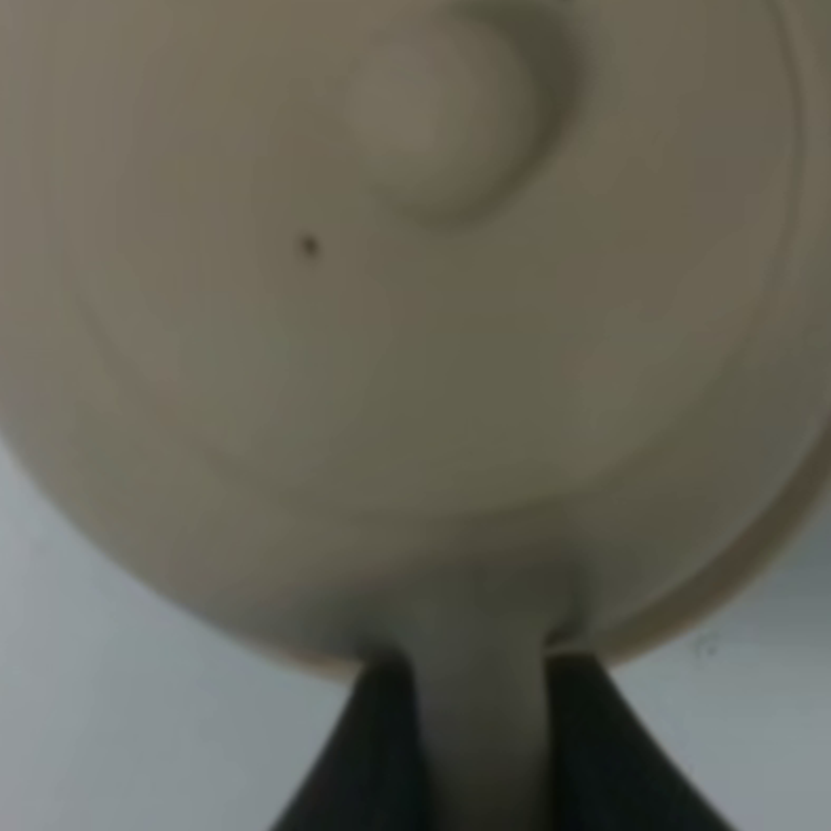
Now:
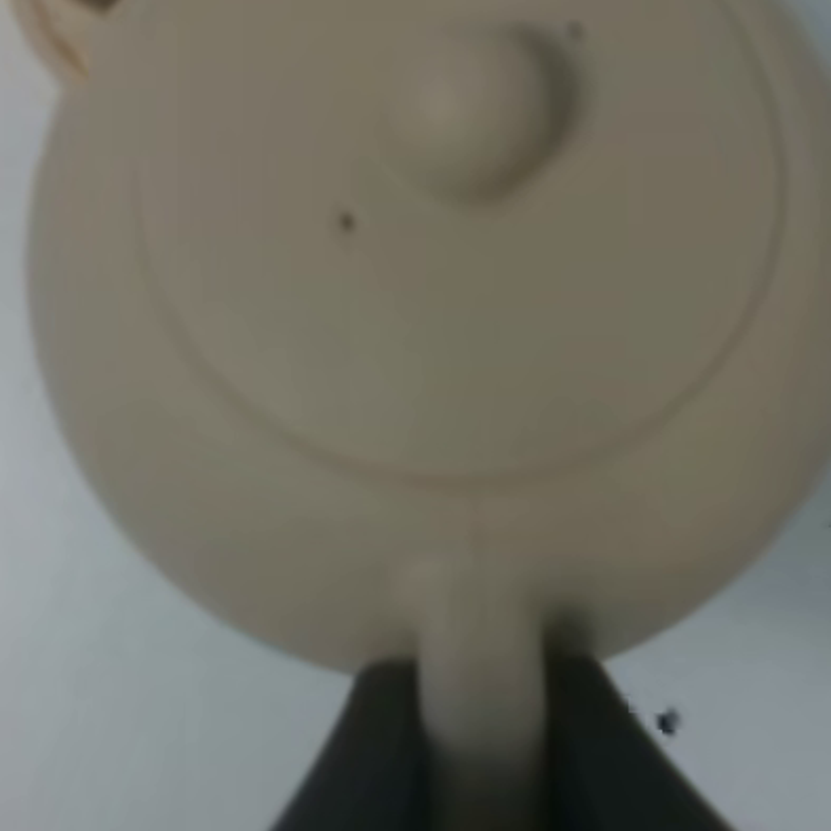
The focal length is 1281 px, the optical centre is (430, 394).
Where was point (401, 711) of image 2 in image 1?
on the gripper
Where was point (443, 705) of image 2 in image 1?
moved
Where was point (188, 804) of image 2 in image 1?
out of view
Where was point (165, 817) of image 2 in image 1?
out of view
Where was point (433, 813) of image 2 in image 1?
on the gripper
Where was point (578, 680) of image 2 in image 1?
on the gripper
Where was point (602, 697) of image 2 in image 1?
on the gripper
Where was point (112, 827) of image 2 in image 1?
out of view
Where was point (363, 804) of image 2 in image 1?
on the gripper
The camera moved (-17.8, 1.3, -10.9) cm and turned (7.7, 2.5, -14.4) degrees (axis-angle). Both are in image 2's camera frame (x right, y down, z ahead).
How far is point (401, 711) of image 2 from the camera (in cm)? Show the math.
Same point in image 1: it moves with the camera, so can't triangulate
Depth ≈ 10.4 cm
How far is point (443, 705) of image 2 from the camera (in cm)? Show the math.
Same point in image 1: it moved, so can't triangulate
Depth ≈ 10.5 cm
